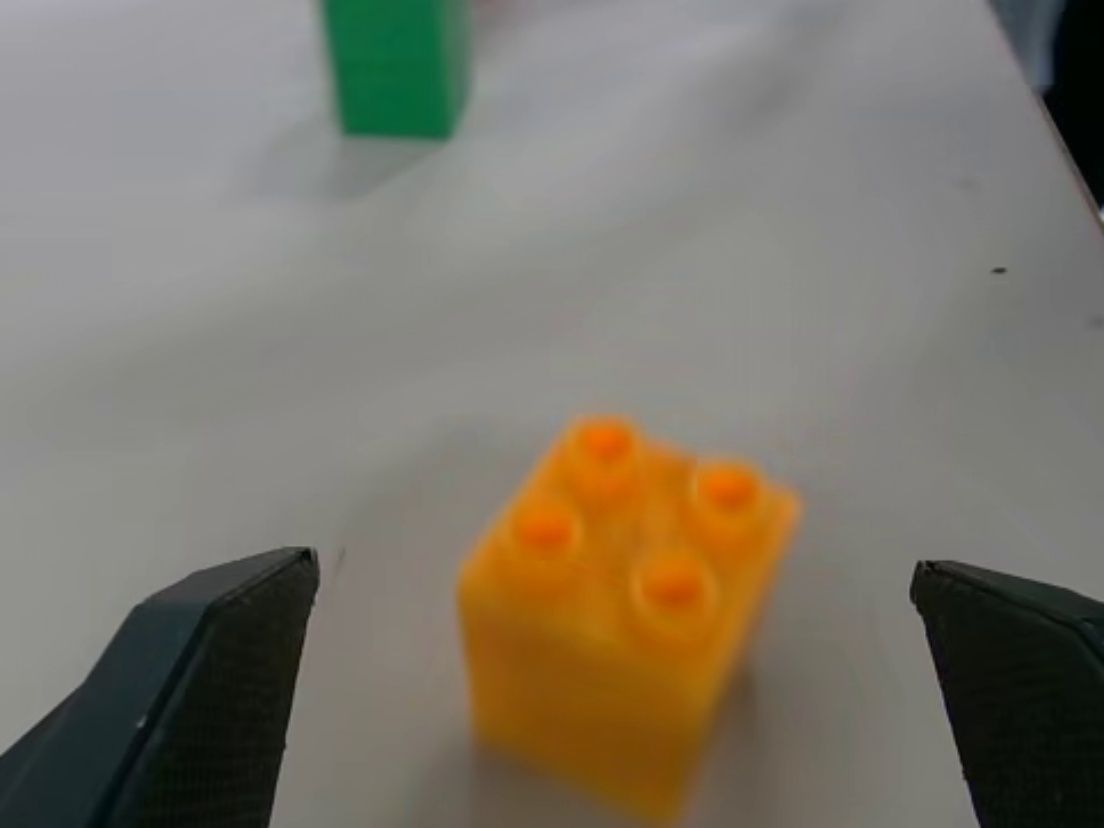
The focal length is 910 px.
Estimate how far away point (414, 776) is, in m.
0.13
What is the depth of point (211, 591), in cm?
8.0
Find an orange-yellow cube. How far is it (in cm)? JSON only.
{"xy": [618, 604], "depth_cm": 11.0}
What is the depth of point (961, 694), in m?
0.09
